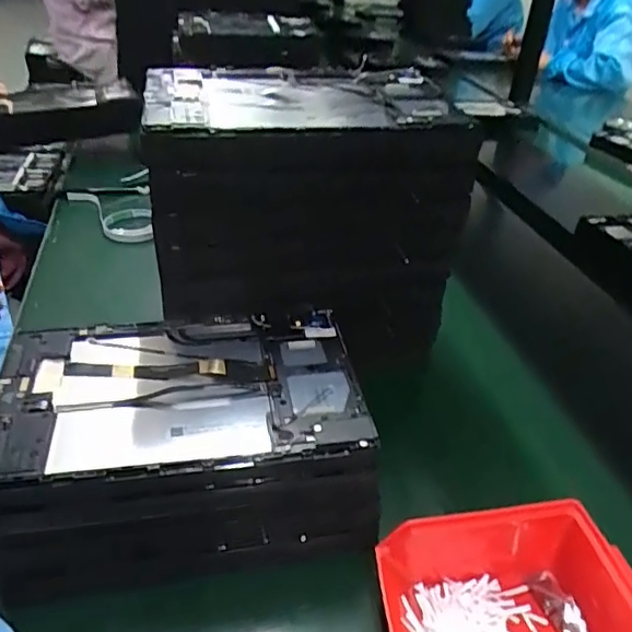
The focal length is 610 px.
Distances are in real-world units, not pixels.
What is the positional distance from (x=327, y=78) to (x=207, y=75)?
10.7 cm

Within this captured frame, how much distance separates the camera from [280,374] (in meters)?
0.430

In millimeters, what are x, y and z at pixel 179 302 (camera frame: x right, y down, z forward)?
(-106, -11, 478)

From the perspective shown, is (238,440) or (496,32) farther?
(496,32)

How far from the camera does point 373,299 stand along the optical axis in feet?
1.606

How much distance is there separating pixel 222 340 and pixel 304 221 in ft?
0.356

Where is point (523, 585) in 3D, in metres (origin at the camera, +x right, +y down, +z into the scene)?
(0.137, 0.178, 0.405)

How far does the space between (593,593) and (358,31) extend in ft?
8.766

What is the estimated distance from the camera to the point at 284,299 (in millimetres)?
477

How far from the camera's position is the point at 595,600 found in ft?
1.246

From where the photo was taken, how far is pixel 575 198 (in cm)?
169.8

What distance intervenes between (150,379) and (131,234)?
0.441 meters

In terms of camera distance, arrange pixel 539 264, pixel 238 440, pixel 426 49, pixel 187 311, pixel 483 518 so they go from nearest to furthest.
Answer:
pixel 483 518, pixel 238 440, pixel 187 311, pixel 539 264, pixel 426 49

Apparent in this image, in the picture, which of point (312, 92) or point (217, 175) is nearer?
point (217, 175)

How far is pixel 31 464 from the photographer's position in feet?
1.178

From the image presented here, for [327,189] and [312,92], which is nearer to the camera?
[327,189]

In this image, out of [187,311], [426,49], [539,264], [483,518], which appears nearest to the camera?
[483,518]

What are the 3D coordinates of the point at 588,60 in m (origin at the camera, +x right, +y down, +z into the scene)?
(0.758, -0.710, 1.706)

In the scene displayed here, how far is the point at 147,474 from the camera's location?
0.358 meters

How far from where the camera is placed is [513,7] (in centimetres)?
239.1

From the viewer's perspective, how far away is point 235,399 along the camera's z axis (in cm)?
41.7

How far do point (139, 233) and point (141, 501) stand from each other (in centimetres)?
51.4

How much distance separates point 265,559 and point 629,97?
1768 millimetres
